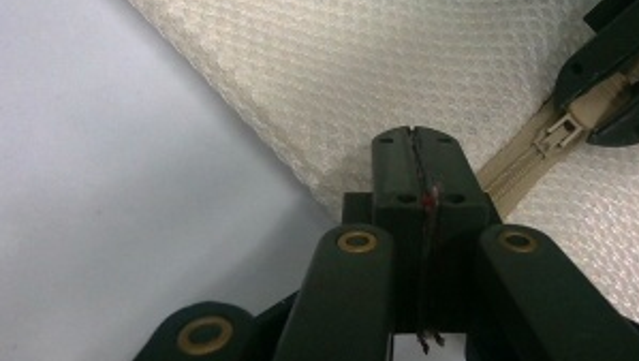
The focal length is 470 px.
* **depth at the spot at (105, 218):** 11.3 cm.
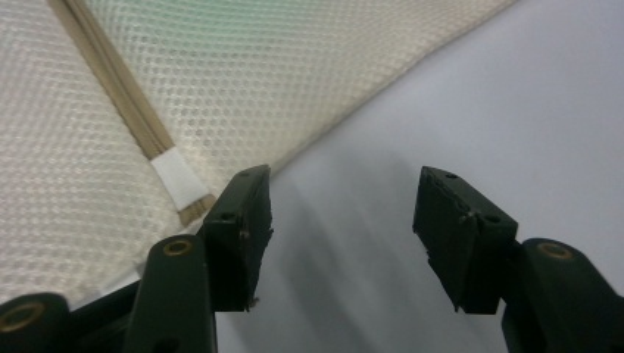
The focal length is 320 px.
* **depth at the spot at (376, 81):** 14.6 cm.
